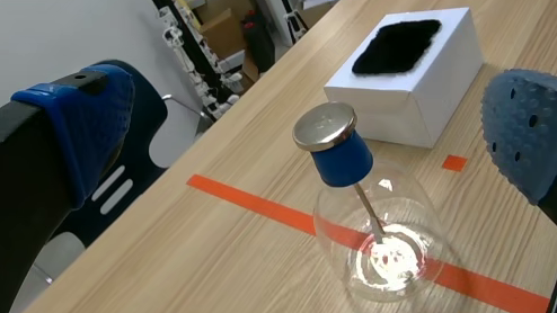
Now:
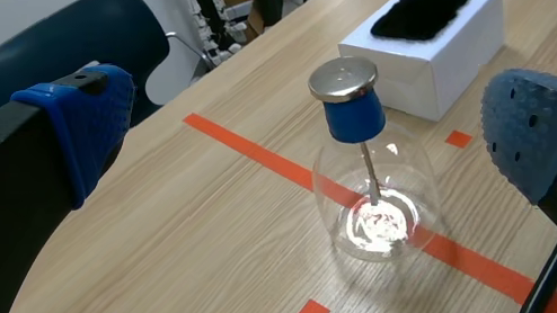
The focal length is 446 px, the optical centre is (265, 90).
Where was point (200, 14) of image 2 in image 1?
[194, 71]
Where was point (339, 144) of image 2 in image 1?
[333, 189]
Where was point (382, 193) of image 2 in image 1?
[387, 229]
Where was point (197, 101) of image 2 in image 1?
[199, 162]
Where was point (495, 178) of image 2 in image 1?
[495, 198]
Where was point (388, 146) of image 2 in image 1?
[382, 184]
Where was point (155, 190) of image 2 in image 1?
[166, 259]
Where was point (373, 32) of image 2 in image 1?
[355, 70]
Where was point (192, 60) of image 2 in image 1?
[192, 118]
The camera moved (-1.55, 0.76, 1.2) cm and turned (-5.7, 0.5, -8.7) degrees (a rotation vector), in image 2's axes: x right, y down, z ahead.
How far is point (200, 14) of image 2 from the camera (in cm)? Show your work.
Match in image 1: (194, 71)
Lens distortion: small
Without the rotation = (194, 71) rotated by (5.7, -0.5, 8.7) degrees = (196, 15)
Parallax in x = 196 - 200 = -4 px, too small to triangulate
Depth ≈ 202.4 cm
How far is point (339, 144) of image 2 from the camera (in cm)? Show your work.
Match in image 1: (333, 189)
Lens distortion: small
Without the rotation = (333, 189) rotated by (5.7, -0.5, 8.7) degrees = (316, 152)
Parallax in x = 316 - 339 = -23 px
Pixels from centre = 316 - 265 = 51 px
Depth = (focal length * move right - pixels from centre * move ahead) / parallax = (446 * (-1.55) - 51 * 1.2) / (-23) = (-691.3 - 61.2) / (-23) = -752.5 / (-23) = 32.7 cm
